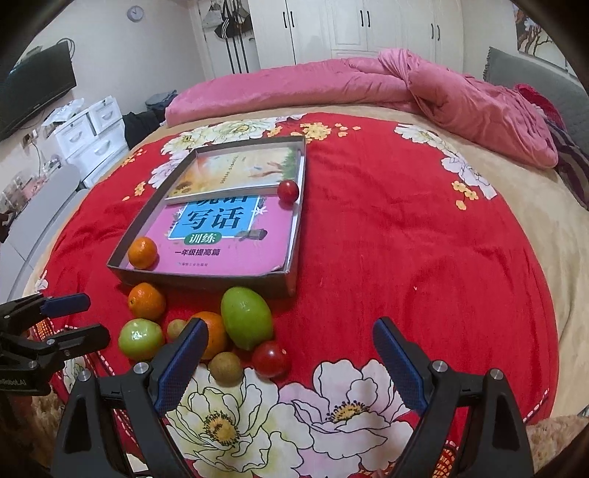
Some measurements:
- Need to know the nearer one: the surface at (113, 346) or the surface at (125, 195).
- The surface at (113, 346) sits closer.
- Report the depth value at the surface at (192, 188). Report lengths in inches.
- 12.5 inches.
- How much distance separates the camera from the surface at (284, 214) (inches)?
- I'd say 10.6 inches.
